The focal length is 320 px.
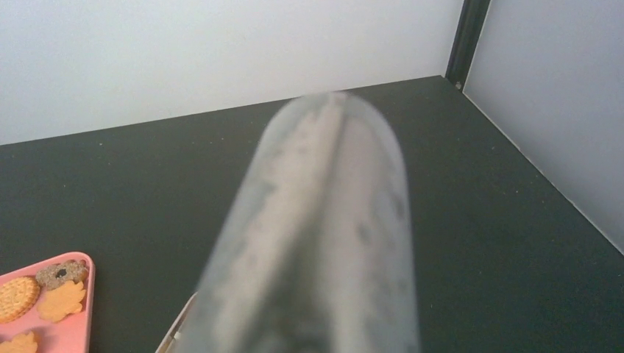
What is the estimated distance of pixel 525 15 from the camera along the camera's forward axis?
0.448 m

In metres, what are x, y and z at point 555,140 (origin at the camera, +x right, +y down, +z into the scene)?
(0.341, -0.051, 0.435)

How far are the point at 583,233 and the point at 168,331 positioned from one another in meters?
0.441

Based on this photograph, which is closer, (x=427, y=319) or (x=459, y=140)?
(x=427, y=319)

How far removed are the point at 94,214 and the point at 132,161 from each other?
10.2 cm

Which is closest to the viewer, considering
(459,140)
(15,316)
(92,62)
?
(15,316)

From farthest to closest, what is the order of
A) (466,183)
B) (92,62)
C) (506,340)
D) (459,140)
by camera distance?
(92,62) → (459,140) → (466,183) → (506,340)

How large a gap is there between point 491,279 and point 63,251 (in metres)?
0.476

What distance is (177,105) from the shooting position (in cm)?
57.6

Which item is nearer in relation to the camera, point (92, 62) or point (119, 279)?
point (119, 279)

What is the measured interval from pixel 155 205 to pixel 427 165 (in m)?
0.366

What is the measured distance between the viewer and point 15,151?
0.525 metres

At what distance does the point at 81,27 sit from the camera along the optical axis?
1.513 ft

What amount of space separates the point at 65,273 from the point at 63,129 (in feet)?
1.130

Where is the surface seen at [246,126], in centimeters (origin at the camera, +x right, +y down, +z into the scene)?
(-10.2, -8.4, 52.5)

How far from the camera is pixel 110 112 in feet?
1.846

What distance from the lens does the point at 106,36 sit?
1.560 feet

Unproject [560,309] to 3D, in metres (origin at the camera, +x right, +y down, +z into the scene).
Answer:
(0.232, 0.122, 0.290)

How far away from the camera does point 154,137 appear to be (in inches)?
20.64

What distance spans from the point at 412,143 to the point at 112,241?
1.370 ft

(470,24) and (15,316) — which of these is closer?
(15,316)

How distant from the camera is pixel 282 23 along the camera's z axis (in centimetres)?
50.7

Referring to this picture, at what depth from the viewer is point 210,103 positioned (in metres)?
0.584
